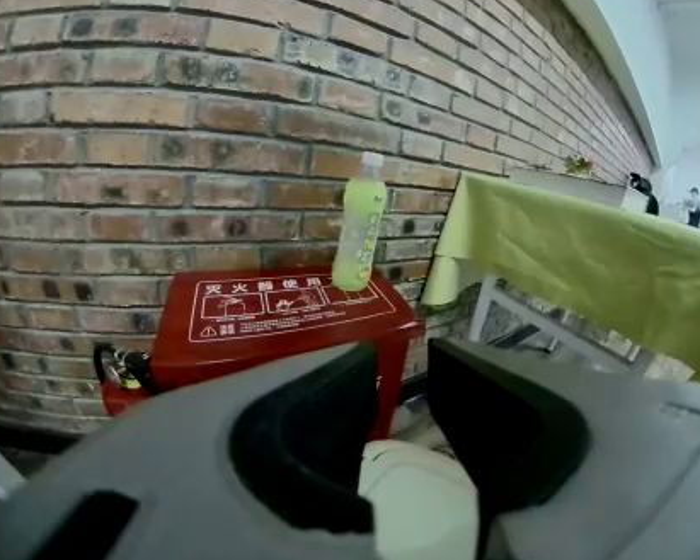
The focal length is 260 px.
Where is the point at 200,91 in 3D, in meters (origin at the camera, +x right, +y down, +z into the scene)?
(-0.231, -0.256, 0.290)

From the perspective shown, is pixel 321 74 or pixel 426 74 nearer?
pixel 321 74

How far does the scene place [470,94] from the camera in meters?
0.443

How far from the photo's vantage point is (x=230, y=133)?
337mm

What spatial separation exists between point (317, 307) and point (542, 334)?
122.5cm

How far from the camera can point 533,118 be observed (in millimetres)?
549

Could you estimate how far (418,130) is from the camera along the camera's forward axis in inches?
17.45

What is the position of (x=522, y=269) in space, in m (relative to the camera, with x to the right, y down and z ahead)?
(0.317, -0.007, 0.419)

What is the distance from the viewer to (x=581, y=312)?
0.330m

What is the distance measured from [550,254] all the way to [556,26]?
2.756 ft

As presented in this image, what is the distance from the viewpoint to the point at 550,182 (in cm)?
35.0

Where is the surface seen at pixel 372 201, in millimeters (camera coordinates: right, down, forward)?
(30, -110, 350)

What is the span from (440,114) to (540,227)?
12.22 inches

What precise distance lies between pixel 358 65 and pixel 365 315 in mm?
415

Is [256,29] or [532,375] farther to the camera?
[256,29]

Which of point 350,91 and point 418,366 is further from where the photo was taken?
point 418,366

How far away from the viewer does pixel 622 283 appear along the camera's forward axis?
0.263m

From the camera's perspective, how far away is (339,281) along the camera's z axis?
1.373 ft

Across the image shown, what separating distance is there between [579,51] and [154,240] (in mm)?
1428

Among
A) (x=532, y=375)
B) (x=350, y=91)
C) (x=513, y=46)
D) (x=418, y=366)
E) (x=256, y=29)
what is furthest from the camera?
(x=418, y=366)

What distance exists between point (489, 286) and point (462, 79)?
0.481 m

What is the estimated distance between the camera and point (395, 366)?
1.366 feet

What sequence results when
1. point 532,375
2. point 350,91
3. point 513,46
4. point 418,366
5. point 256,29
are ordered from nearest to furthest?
point 532,375 < point 256,29 < point 350,91 < point 513,46 < point 418,366
